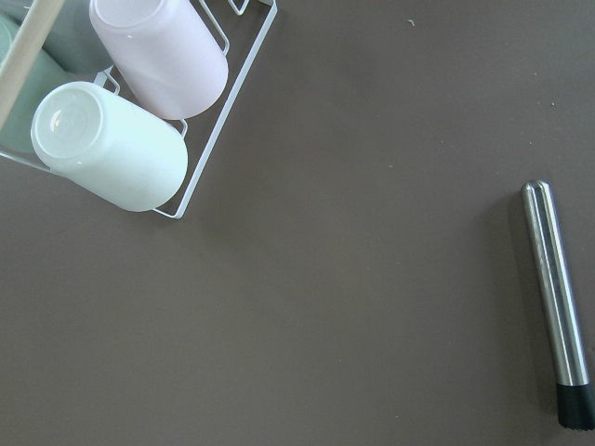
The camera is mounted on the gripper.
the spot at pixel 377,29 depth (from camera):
16.1 inches
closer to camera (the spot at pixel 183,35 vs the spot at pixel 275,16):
the spot at pixel 183,35
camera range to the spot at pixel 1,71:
9.5 inches
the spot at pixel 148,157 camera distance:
11.2 inches
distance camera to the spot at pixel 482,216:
15.3 inches
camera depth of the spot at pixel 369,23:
16.1 inches
